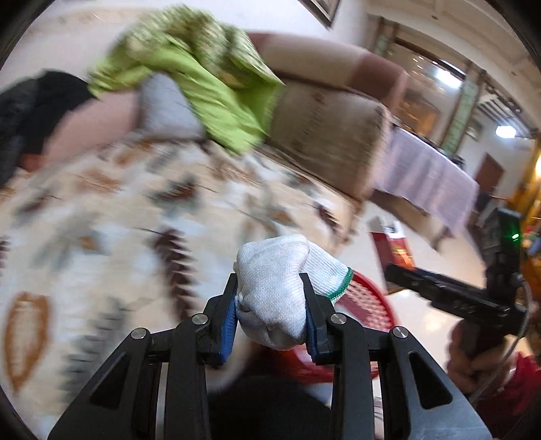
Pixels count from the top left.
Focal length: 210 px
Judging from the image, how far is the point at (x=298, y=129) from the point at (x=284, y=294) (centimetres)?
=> ~72 cm
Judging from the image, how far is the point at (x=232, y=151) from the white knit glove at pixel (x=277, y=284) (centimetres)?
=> ~61 cm
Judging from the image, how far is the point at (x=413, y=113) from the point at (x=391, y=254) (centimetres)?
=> ~468 cm
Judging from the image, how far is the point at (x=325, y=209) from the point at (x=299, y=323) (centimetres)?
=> ~46 cm
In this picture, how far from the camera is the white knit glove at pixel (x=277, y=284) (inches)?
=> The white knit glove at pixel (x=277, y=284) sits about 4 in away.
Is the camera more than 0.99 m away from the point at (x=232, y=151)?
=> no
